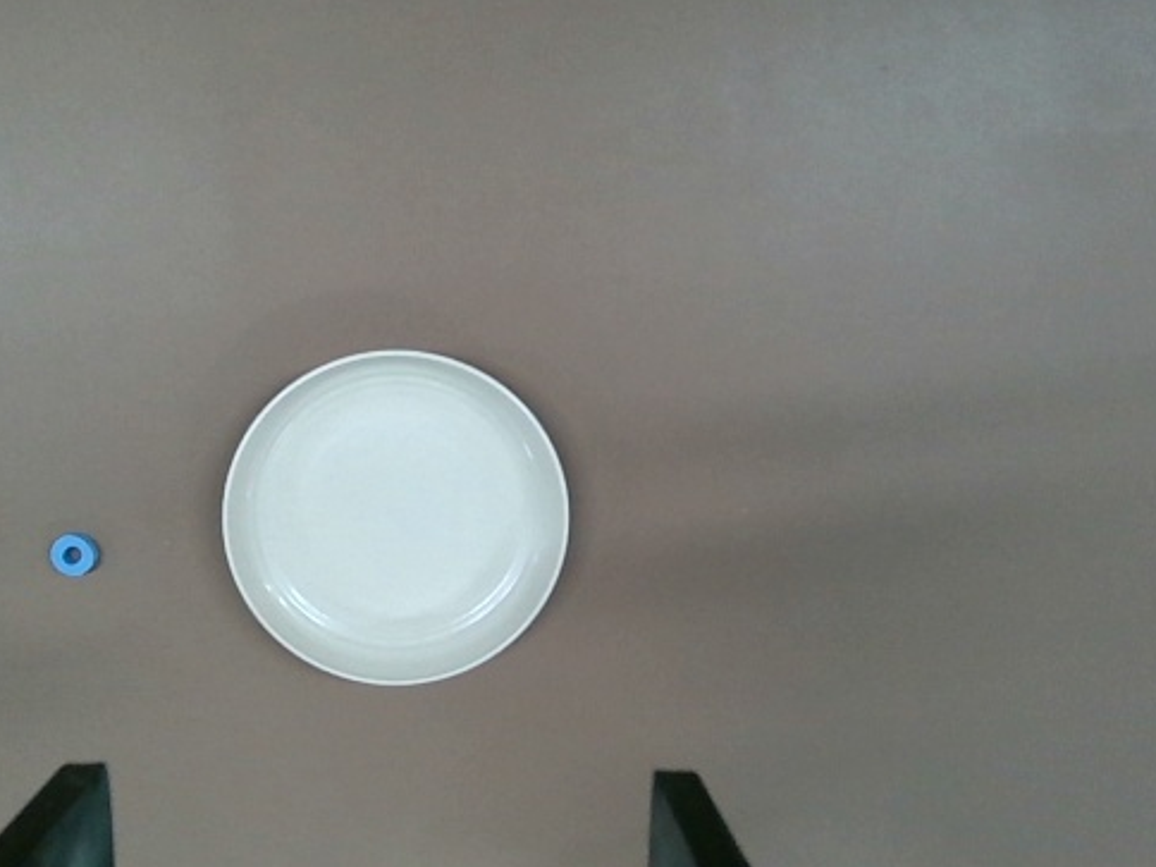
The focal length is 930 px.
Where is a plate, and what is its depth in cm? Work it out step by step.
Position in the image: (392, 505)
Opposite edges: (223, 518), (567, 518)
Span in the image = 567 - 223 = 344 px
Physical span ≈ 19.8 cm
Distance from the camera = focal length · physical span / span in the image = 930 · 19.8 / 344 = 53.5 cm
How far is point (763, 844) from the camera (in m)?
0.605
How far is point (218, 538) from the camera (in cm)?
55.2
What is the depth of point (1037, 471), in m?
0.569
